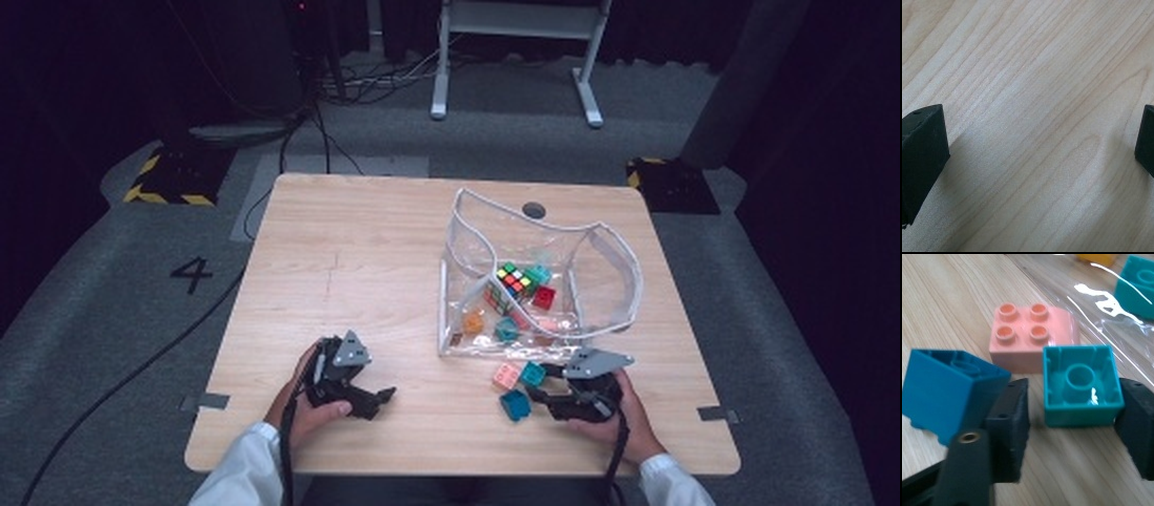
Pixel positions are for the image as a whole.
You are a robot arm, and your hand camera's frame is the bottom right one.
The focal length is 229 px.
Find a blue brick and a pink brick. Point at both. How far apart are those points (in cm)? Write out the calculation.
Blue brick: pixel (944, 393), depth ≈ 8.7 cm
Pink brick: pixel (1034, 333), depth ≈ 11.1 cm
Offset across the image ≈ 4.3 cm
Depth offset = 11.1 - 8.7 = 2.4 cm
Straight-line distance = √(offset across the image² + depth offset²) = √(4.3² + 2.4²) = 4.9 cm
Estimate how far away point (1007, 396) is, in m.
0.079
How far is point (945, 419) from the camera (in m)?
0.088
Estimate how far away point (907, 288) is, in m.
0.158
